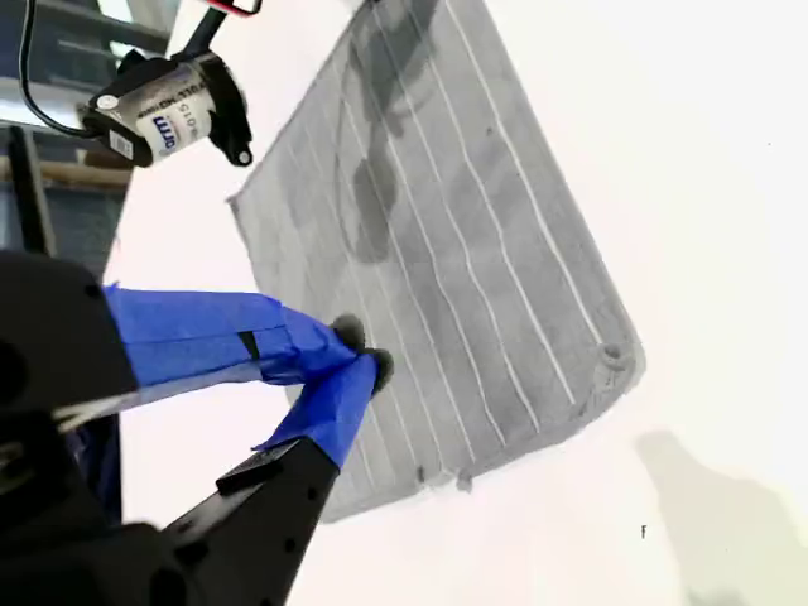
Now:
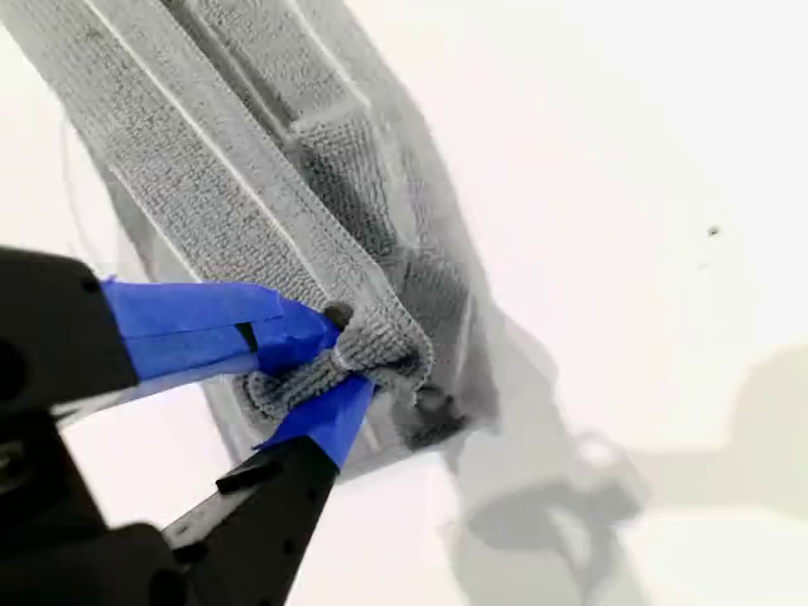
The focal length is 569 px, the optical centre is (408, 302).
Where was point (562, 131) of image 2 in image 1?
out of view
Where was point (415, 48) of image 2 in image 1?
out of view
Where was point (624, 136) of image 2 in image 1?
out of view
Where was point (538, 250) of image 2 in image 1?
out of view
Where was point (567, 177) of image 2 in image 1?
out of view
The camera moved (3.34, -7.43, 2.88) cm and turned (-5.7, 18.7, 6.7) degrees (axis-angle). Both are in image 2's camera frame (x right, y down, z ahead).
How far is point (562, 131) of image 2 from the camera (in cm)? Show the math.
Match in image 1: out of view, so can't triangulate
Estimated depth ≈ 14.8 cm
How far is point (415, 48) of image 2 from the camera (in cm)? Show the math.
Match in image 1: out of view, so can't triangulate
Estimated depth ≈ 16.1 cm
